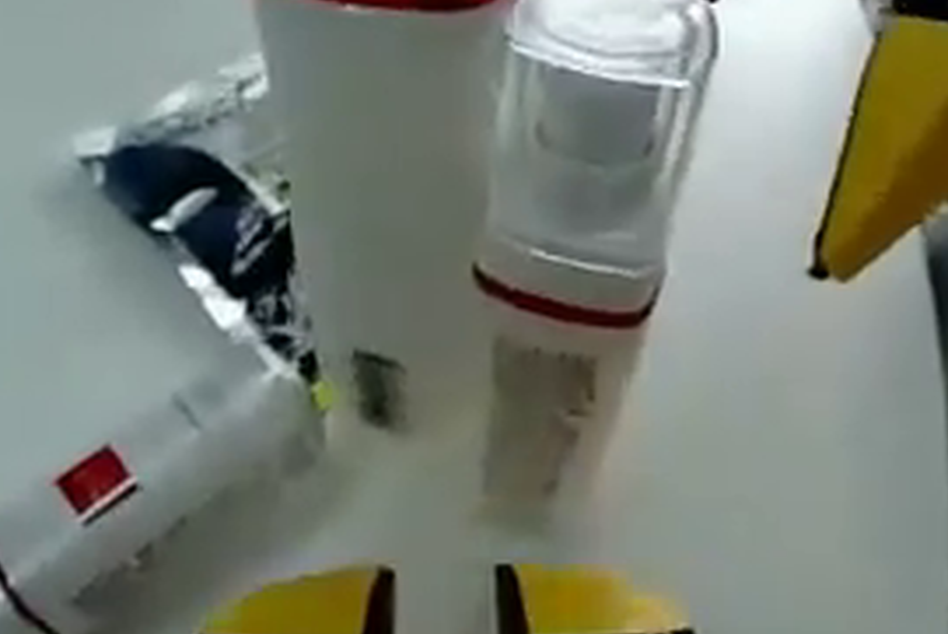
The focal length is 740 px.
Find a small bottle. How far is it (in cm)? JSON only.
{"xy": [606, 71], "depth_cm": 8.3}
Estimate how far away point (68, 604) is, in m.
0.126
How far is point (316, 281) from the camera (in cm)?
14.1
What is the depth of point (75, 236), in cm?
23.6
